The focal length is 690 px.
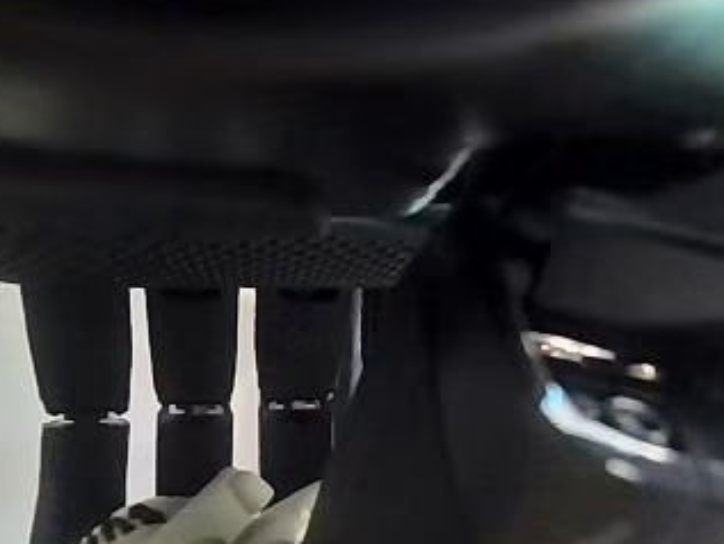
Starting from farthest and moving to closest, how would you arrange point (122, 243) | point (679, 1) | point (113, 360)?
point (113, 360) → point (122, 243) → point (679, 1)

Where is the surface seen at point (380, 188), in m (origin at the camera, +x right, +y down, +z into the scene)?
(0.001, -0.007, 0.064)

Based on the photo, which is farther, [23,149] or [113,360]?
[113,360]

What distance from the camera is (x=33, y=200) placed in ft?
0.201

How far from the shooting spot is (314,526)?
0.243ft

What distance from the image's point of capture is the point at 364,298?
13.3cm

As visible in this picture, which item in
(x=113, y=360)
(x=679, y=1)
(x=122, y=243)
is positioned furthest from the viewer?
(x=113, y=360)

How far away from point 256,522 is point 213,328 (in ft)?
0.170

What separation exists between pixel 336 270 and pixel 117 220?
0.035 meters

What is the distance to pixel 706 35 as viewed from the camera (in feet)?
0.182

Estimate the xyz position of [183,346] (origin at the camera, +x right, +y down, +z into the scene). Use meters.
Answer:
(-0.037, 0.015, 0.140)

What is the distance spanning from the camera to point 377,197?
65mm

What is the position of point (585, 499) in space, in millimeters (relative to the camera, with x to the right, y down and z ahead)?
(17, 18, 55)

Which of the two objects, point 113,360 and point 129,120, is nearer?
point 129,120

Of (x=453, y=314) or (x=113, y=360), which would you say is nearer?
(x=453, y=314)

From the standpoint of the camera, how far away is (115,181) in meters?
0.060

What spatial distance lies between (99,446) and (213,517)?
47 millimetres

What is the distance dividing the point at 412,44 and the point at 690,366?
0.126ft

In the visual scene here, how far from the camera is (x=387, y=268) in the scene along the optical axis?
93 mm

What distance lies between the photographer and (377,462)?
64 mm

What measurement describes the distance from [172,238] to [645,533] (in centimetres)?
5.2

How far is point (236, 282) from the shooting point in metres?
0.096

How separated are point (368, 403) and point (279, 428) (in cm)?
8.3
